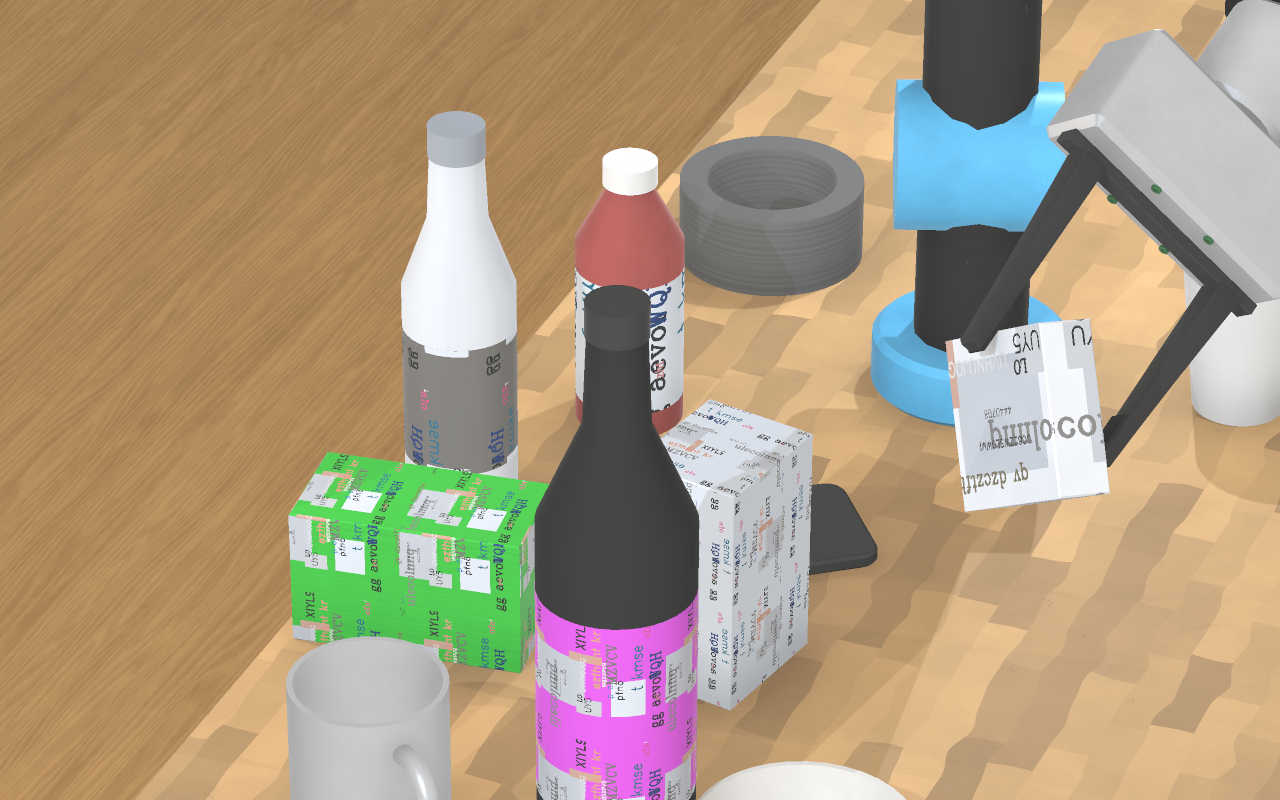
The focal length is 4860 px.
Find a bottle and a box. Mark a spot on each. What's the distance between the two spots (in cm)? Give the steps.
Bottle: pixel (459, 316), depth ≈ 250.0 cm
Box: pixel (1028, 416), depth ≈ 208.1 cm
Difference in the image plane ≈ 26.4 cm
Depth difference = 250.0 − 208.1 = 41.9 cm
Total distance = √(difference in the image plane² + depth difference²) = √(26.4² + 41.9²) = 49.5 cm
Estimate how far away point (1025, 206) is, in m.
2.612
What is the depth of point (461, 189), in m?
2.480
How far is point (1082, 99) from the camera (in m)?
2.138
